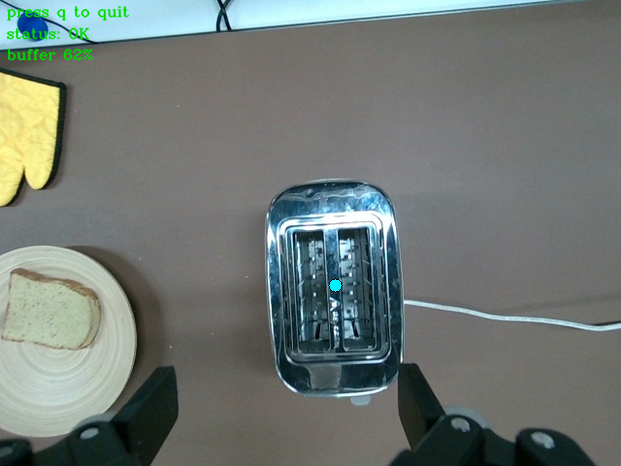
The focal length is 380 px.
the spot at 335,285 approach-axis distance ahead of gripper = 10.3 inches.
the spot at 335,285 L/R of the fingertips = Right.
